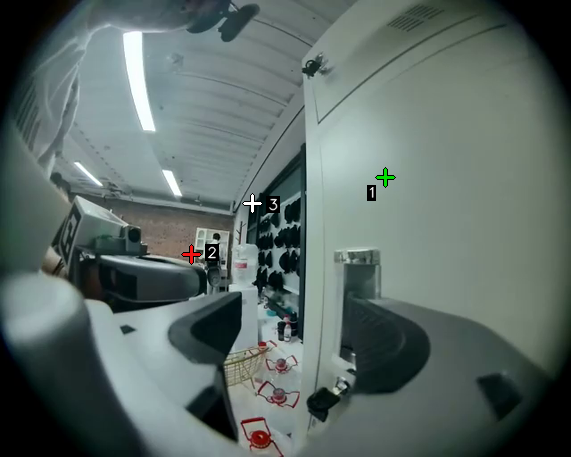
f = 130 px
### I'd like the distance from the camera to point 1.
0.08 metres.

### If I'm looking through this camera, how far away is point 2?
3.60 metres.

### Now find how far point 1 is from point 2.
4.82 metres.

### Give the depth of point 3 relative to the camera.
3.74 metres.

